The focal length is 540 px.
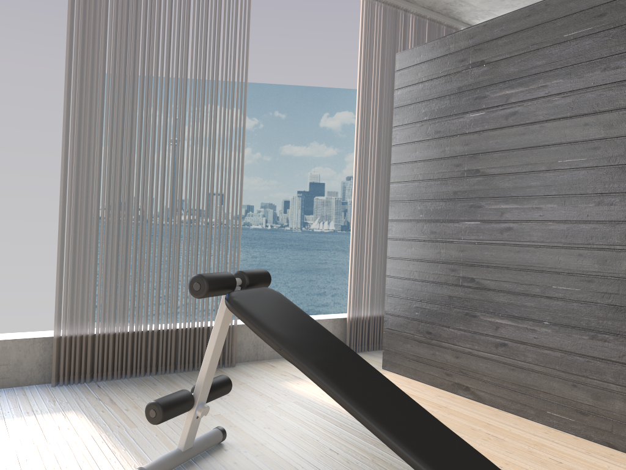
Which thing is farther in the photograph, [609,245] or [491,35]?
[491,35]

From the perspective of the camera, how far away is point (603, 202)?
8.15 feet

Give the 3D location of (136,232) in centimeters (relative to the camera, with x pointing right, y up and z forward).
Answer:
(-104, 1, 321)

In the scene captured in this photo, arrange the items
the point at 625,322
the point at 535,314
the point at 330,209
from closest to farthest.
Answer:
the point at 625,322
the point at 535,314
the point at 330,209

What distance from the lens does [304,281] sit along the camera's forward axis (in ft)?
108

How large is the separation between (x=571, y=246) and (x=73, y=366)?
269 cm

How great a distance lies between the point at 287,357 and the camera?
1696 mm

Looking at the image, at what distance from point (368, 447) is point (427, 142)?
1907 mm

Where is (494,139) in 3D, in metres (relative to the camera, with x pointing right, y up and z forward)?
(1.00, 0.53, 2.99)

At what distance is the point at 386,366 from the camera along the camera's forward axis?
3.65 metres

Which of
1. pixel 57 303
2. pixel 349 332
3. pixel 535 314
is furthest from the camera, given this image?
pixel 349 332

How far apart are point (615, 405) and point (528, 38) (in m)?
1.85

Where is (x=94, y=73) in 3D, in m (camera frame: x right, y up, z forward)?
(-1.22, 0.90, 3.04)

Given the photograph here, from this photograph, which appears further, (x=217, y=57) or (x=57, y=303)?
(x=217, y=57)

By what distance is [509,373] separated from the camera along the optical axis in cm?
286

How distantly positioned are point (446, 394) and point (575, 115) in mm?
1668

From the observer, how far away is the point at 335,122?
1299 inches

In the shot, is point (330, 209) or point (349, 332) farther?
point (330, 209)

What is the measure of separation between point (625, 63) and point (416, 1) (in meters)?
2.23

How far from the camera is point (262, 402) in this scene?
2854 mm

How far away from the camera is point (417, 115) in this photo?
3.49 m

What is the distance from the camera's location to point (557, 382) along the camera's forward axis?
8.66 feet

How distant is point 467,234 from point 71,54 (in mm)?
2440
